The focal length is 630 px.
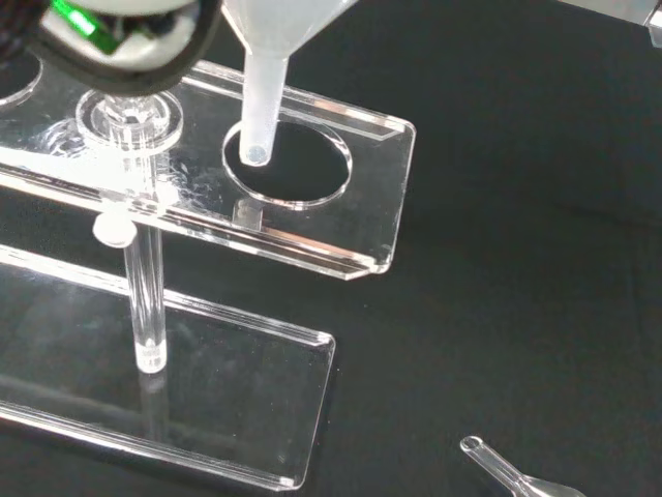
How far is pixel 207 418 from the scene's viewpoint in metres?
0.351

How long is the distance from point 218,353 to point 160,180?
0.618 ft

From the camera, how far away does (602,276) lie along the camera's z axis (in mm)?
475

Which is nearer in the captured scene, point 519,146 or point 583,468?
point 583,468

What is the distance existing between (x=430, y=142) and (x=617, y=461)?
280mm

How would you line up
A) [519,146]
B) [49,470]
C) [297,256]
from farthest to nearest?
1. [519,146]
2. [49,470]
3. [297,256]

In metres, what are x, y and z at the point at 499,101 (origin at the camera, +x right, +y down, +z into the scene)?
(0.153, -0.137, 0.588)

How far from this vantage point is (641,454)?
38.9 centimetres

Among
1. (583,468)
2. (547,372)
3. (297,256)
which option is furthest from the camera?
(547,372)

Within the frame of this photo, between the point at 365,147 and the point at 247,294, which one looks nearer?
the point at 365,147

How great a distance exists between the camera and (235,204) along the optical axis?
0.207m

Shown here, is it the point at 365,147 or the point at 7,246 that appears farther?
the point at 7,246

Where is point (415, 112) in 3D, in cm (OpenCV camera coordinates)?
(7.2, -12.1, 55.6)

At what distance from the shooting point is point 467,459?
366 millimetres

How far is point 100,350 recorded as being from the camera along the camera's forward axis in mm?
364

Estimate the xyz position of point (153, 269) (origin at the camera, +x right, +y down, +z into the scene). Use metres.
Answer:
(-0.082, 0.009, 0.287)

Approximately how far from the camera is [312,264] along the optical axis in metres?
0.204

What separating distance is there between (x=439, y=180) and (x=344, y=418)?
22.3 centimetres

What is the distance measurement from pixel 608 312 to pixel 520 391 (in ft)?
0.347

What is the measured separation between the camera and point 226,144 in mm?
223

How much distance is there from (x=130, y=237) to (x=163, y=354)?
0.138 m

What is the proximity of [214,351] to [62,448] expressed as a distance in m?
0.094

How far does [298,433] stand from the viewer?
0.356m
